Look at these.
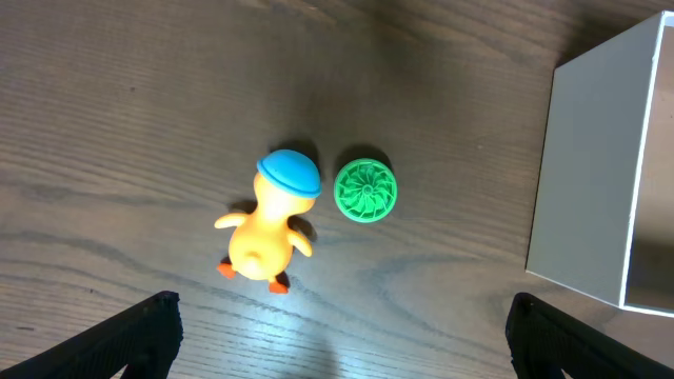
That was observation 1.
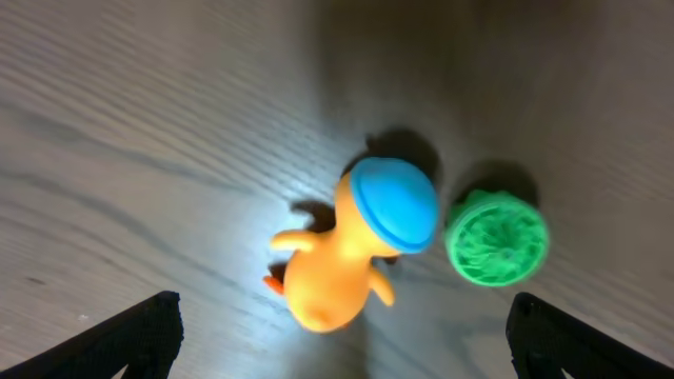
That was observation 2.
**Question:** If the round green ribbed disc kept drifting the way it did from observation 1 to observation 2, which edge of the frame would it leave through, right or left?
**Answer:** right

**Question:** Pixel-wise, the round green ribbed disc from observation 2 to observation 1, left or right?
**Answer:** left

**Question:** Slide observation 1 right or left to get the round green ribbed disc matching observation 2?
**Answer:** right

